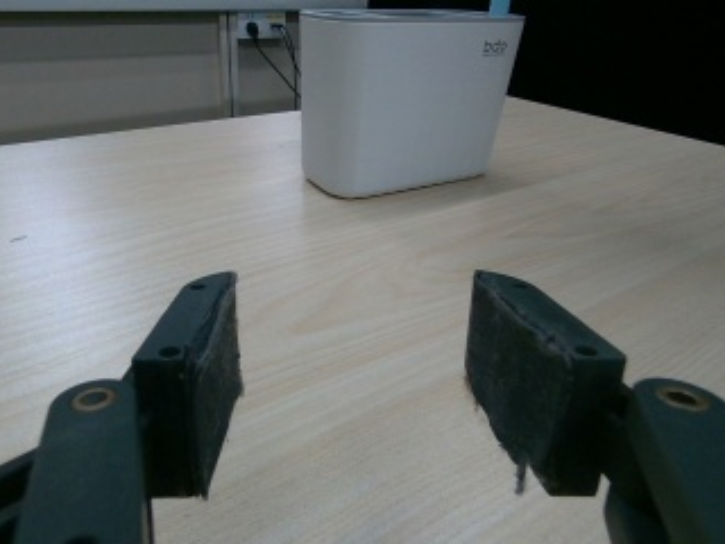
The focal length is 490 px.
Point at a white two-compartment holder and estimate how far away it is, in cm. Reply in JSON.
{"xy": [406, 69], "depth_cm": 29.8}
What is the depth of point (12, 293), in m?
0.228
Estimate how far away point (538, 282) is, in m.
0.255
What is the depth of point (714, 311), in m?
0.236
